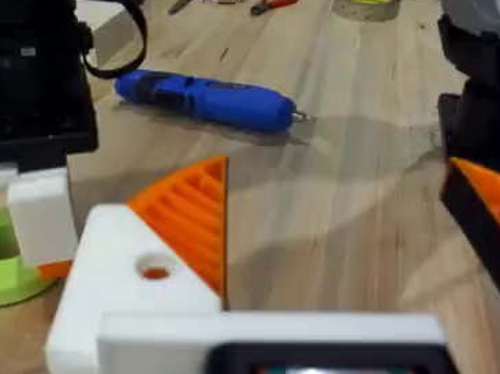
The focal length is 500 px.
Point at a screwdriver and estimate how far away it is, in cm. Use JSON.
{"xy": [242, 107], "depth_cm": 50.2}
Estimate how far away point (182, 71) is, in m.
0.649
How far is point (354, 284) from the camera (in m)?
0.354
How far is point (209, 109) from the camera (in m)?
0.519
